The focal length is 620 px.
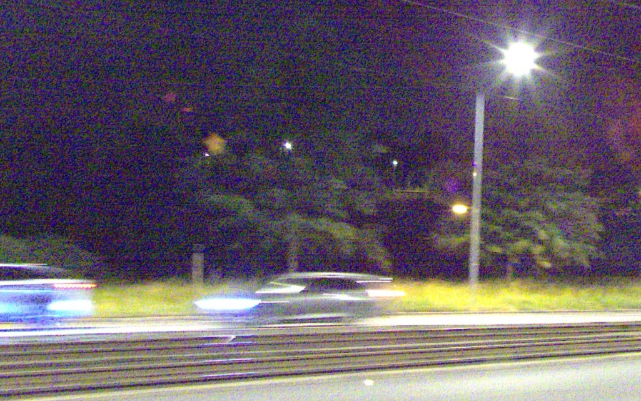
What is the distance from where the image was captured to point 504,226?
121 ft

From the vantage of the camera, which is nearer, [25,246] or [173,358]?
[173,358]

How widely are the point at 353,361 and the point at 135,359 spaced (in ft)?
10.1

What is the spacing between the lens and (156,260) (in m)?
44.8

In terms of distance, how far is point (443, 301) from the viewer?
2783 centimetres

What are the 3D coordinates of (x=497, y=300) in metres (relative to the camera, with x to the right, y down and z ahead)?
(8.73, 4.70, 29.32)

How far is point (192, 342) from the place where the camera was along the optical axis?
11336 mm

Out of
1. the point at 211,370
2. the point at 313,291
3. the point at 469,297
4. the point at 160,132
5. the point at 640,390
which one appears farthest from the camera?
the point at 160,132

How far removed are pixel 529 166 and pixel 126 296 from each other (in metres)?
26.6

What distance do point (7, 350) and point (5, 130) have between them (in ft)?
174

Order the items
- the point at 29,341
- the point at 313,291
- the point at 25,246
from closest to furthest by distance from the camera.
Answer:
the point at 29,341 < the point at 313,291 < the point at 25,246

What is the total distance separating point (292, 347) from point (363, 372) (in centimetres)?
321

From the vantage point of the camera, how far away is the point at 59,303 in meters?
16.9

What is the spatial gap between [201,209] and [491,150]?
21.4m

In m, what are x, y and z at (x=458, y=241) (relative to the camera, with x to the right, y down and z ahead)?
(10.25, 2.85, 44.80)

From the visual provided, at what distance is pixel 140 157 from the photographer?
4389cm

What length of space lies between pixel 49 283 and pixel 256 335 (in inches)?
258

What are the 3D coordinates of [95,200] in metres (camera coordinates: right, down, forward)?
(-14.18, 0.17, 42.88)

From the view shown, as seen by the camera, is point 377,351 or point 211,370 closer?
point 211,370

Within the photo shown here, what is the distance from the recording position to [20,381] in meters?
8.47

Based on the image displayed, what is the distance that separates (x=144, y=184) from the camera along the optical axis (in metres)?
43.3

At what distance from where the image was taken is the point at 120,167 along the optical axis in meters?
44.8
